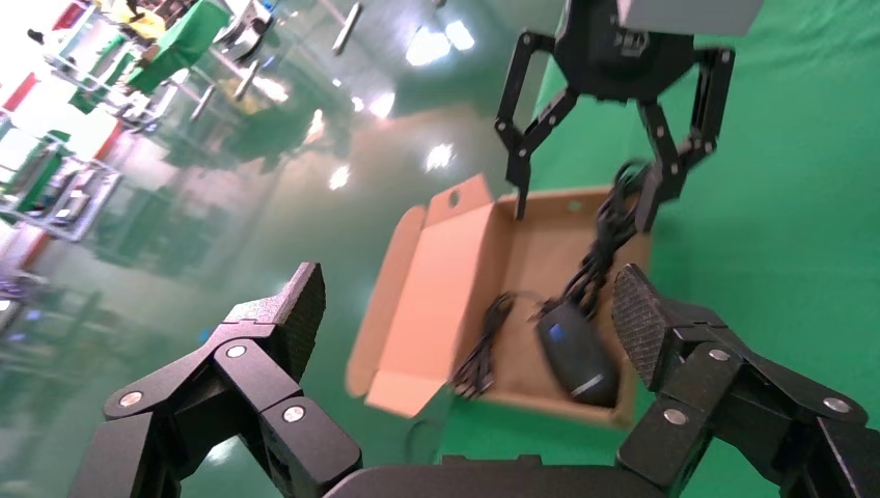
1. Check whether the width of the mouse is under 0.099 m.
Yes
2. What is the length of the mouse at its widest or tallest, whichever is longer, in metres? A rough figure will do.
Approx. 0.10 m
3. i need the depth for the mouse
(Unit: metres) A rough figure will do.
Approx. 0.43 m
